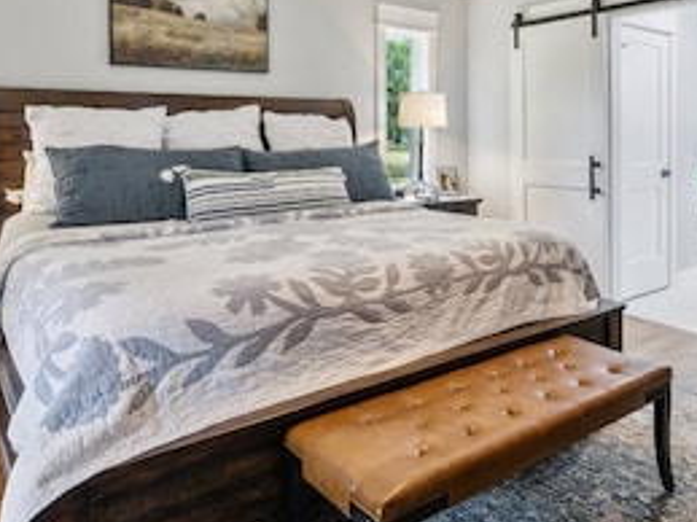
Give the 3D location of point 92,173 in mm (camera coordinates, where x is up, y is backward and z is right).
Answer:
(409, -2952, -1019)

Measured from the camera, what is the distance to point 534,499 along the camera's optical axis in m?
2.16

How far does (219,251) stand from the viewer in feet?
7.59

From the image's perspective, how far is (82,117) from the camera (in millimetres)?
3381

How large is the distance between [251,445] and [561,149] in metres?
3.28

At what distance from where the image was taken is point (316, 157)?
10.9 ft

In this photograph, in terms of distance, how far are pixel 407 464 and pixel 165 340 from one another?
67 centimetres

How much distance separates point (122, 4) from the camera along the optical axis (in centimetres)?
371

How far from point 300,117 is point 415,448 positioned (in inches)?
105

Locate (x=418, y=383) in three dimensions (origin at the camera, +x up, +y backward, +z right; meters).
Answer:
(-0.36, -2.04, 0.24)

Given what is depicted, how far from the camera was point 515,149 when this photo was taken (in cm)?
464

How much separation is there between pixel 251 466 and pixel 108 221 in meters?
1.44

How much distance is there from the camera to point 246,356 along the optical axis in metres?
1.83

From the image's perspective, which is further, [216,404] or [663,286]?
[663,286]

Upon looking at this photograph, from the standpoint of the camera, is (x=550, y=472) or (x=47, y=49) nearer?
(x=550, y=472)

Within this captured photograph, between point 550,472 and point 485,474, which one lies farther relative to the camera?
point 550,472

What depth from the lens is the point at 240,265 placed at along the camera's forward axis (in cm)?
209

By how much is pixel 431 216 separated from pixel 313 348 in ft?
4.05

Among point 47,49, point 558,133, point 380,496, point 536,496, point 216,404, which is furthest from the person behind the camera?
point 558,133

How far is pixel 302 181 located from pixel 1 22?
1.75 metres

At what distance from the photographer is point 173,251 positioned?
239cm

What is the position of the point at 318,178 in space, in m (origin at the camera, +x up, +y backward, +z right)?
(0.42, -3.12, -0.11)

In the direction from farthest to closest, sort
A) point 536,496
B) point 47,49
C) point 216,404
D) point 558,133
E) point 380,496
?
point 558,133 > point 47,49 > point 536,496 > point 216,404 > point 380,496
